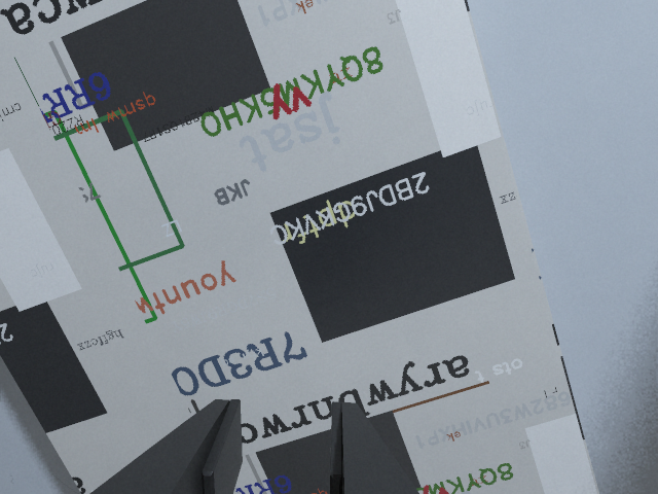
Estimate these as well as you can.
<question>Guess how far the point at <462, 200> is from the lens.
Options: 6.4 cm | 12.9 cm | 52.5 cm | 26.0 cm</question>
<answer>12.9 cm</answer>
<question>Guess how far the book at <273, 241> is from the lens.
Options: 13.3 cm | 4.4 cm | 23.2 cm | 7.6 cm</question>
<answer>13.3 cm</answer>
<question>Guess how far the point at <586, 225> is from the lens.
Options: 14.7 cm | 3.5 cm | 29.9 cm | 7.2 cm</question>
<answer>14.7 cm</answer>
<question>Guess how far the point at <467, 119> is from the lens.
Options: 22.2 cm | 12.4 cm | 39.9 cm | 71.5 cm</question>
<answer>12.4 cm</answer>
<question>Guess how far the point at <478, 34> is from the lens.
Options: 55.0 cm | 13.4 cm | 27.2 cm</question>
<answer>13.4 cm</answer>
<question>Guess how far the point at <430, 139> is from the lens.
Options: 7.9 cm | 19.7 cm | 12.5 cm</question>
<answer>12.5 cm</answer>
